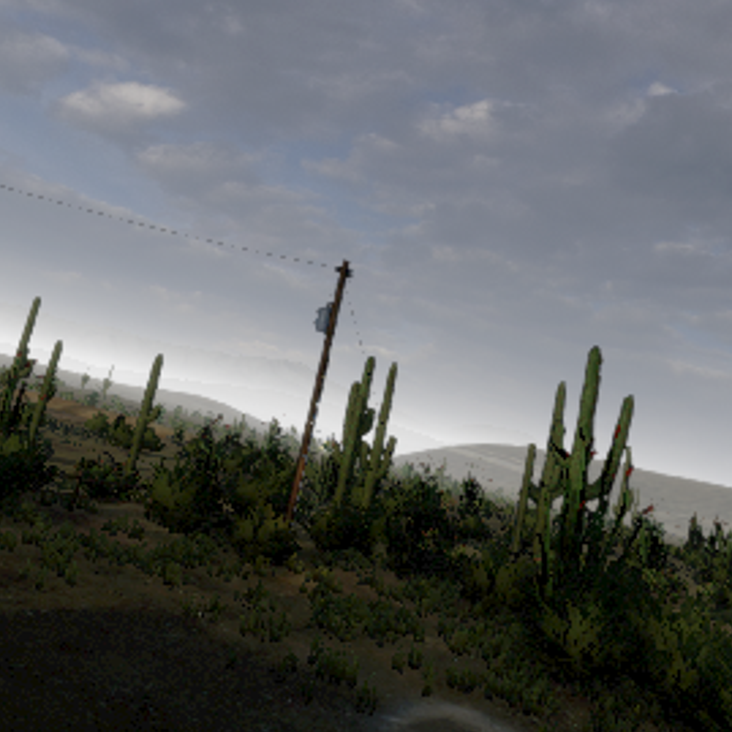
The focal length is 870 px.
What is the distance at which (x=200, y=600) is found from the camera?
17.8 meters

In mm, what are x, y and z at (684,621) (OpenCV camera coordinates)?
(6945, 5349, 20980)

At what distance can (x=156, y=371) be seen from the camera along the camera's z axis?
40.3m

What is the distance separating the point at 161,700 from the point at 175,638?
3525 mm

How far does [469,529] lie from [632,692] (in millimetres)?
34142

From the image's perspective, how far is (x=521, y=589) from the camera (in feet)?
81.6

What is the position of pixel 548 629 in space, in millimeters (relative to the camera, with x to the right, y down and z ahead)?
(3600, 5052, 19040)

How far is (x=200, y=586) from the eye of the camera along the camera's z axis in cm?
1902

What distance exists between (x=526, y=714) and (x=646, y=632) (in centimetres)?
727

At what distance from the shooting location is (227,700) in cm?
1194

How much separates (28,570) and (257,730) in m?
6.37

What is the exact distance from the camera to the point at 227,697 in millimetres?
12087

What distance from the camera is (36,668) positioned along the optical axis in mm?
10981

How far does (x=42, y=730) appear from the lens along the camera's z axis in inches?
363

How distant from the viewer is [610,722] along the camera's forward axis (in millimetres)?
15492

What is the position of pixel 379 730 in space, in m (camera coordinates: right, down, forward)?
(0.13, 4.61, 12.59)

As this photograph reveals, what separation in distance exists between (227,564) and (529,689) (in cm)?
767
